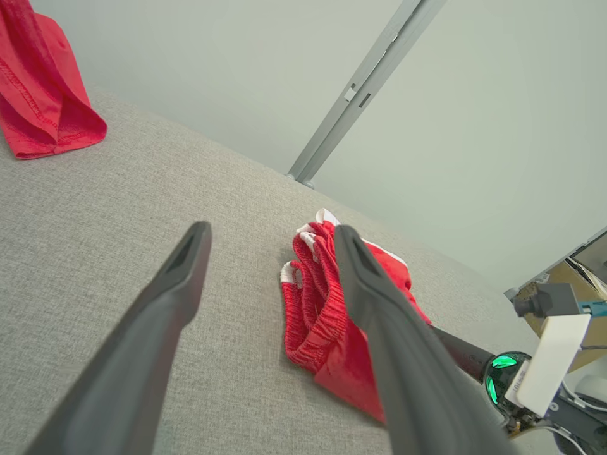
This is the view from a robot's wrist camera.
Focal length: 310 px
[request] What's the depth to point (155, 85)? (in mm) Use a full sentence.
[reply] In camera coordinates, point (155, 85) has a depth of 512 millimeters.
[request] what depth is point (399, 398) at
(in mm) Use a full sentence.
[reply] Looking through the camera, point (399, 398) is about 68 millimeters away.
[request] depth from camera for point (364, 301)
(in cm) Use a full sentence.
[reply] Point (364, 301) lies at roughly 8.7 centimeters from the camera.
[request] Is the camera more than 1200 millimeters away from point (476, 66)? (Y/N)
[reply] N
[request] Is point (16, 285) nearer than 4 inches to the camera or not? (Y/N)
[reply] N
